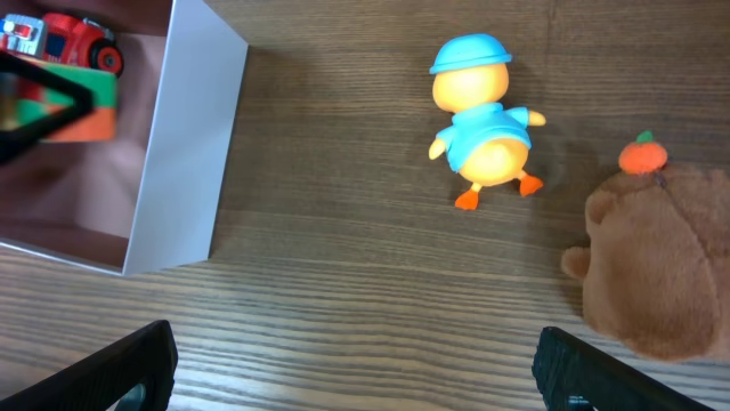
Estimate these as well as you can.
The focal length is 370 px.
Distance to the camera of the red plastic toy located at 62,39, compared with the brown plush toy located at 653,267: farther.
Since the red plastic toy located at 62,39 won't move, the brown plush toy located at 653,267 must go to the left in the image to meet it.
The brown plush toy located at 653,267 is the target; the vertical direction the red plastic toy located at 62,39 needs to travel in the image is down.
